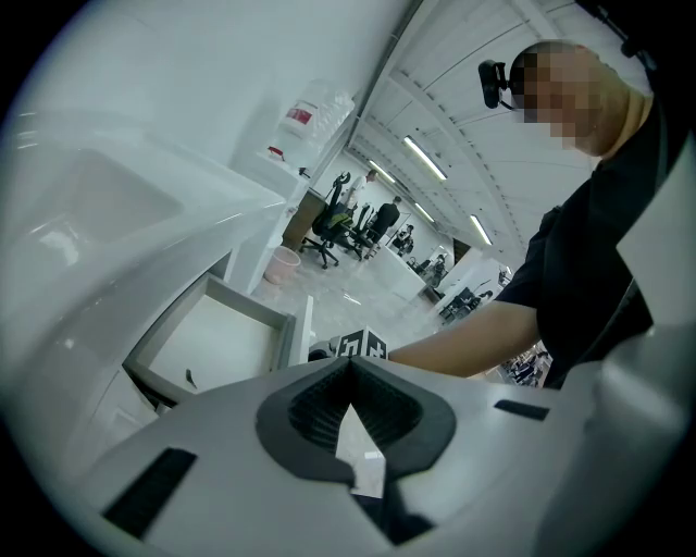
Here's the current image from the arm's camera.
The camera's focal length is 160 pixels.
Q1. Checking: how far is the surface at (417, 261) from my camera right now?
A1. 5.32 m.

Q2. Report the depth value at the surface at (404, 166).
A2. Somewhere near 4.52 m.

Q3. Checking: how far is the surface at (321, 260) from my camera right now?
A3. About 2.52 m from the camera.

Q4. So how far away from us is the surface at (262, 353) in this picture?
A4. Estimated at 0.32 m.

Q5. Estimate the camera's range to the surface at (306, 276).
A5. Estimated at 1.88 m.

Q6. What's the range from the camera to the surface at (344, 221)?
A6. Close to 2.19 m.

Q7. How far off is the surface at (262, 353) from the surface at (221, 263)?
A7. Roughly 0.22 m.

